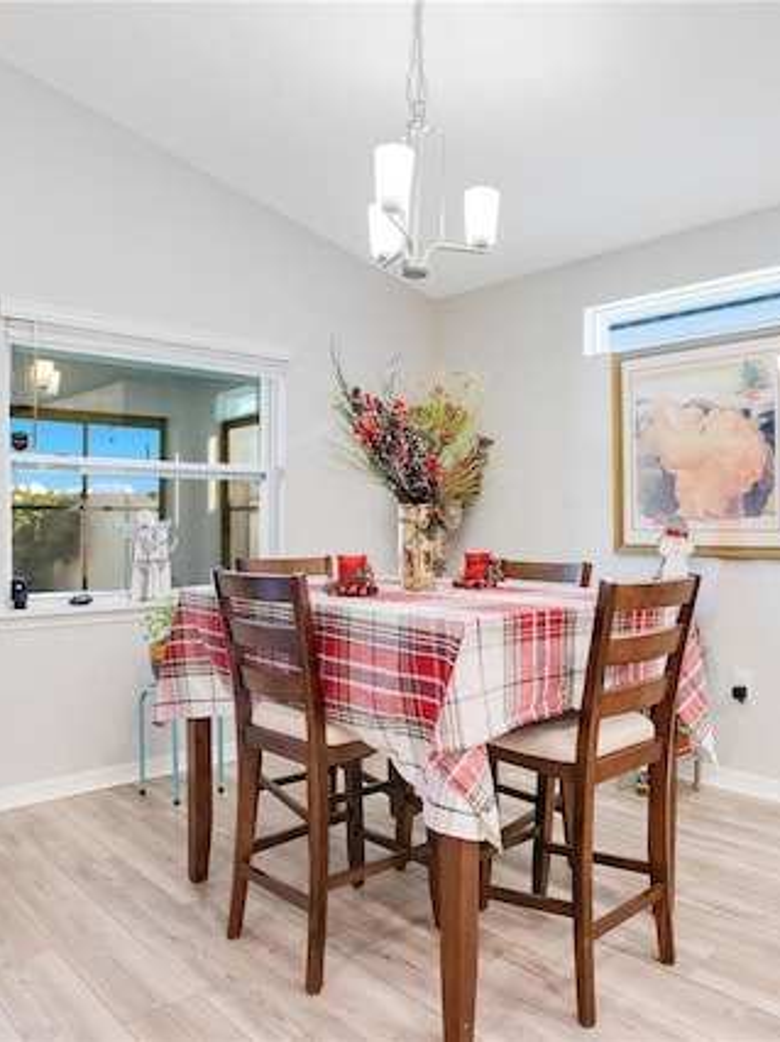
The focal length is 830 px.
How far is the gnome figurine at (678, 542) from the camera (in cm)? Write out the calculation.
Edges: (674, 513), (674, 579)
True size ≈ 26.7 cm
Apparent size = 579 - 513 = 66 px
Distance from the camera = focal length × true size / apparent size = 830 × 26.7 / 66 = 335.8 cm
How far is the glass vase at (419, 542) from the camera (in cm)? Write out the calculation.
Edges: (419, 504), (421, 590)
True size ≈ 24.9 cm
Apparent size = √((421 - 419)² + (590 - 504)²) = 86 px
Distance from the camera = focal length × true size / apparent size = 830 × 24.9 / 86 = 240.3 cm
